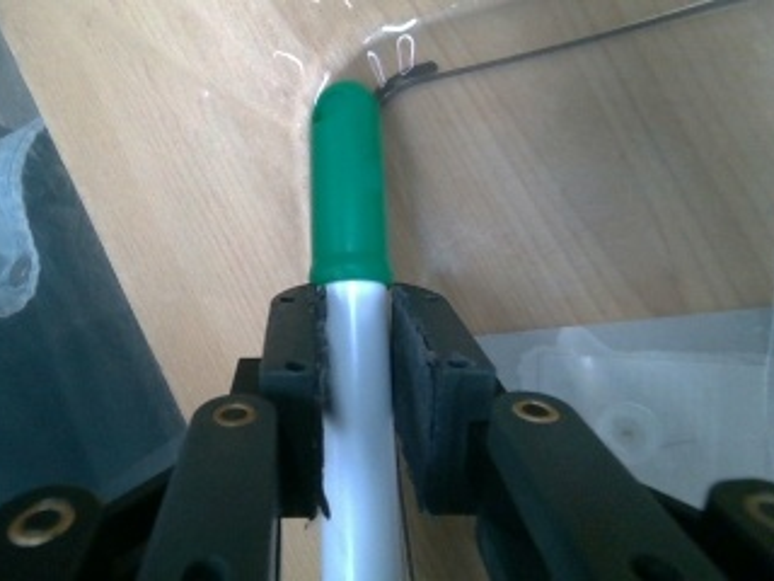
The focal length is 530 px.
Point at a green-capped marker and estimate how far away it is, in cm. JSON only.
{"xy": [349, 202], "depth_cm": 9.8}
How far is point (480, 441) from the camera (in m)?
0.07
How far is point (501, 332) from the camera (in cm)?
12.0
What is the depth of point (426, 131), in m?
0.12
